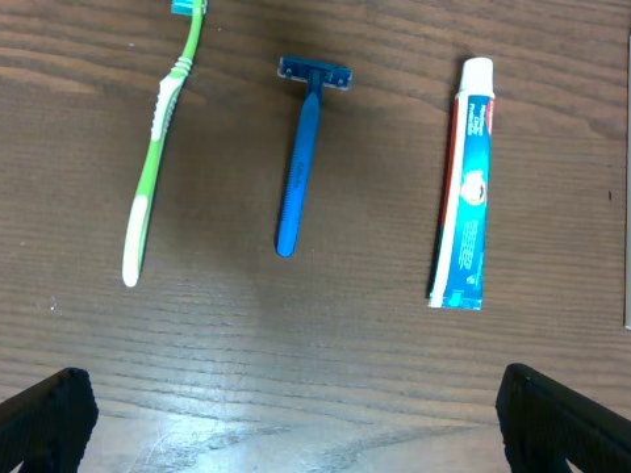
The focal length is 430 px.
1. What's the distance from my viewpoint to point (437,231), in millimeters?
260
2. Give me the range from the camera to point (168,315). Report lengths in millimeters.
233
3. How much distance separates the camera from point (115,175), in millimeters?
233
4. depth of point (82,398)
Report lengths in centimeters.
8.8
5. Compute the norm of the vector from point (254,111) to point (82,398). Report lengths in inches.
7.6
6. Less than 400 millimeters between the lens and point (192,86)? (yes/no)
Yes
